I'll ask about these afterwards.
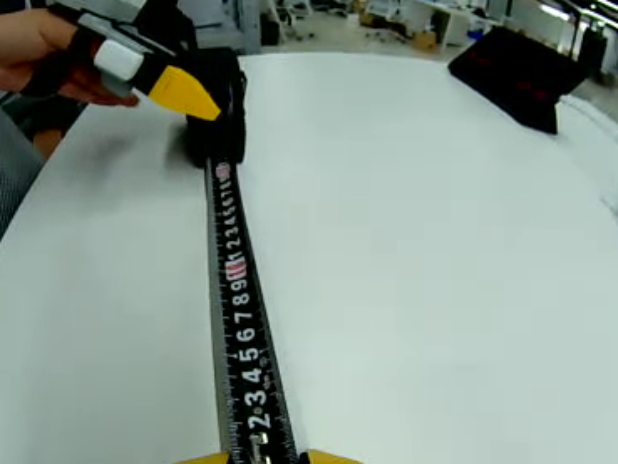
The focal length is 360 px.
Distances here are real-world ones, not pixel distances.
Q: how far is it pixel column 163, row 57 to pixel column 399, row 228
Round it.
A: 19 centimetres
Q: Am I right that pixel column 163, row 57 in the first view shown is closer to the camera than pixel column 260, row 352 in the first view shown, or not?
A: No
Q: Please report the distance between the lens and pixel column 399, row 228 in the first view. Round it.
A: 22 centimetres
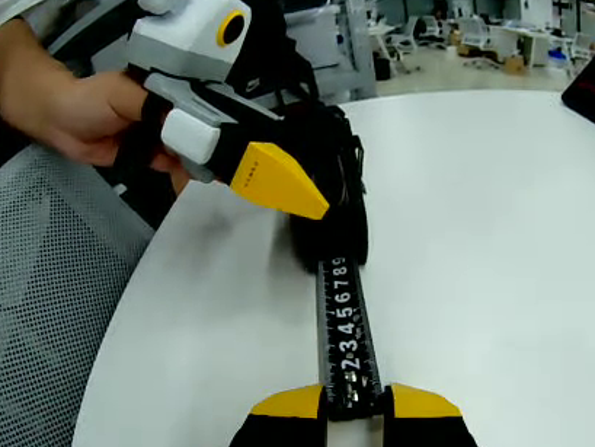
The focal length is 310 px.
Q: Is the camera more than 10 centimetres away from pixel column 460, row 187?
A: Yes
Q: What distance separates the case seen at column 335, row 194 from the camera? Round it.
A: 17 centimetres
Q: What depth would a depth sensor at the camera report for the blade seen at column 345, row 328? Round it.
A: 13 centimetres
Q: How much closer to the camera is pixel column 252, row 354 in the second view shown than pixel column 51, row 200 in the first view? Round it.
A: 8 centimetres
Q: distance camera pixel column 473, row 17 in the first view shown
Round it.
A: 351 centimetres
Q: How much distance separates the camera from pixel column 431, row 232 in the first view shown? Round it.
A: 22 centimetres
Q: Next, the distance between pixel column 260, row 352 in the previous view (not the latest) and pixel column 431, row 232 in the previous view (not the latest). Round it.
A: 14 centimetres
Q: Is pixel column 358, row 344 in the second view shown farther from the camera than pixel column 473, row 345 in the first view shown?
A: No
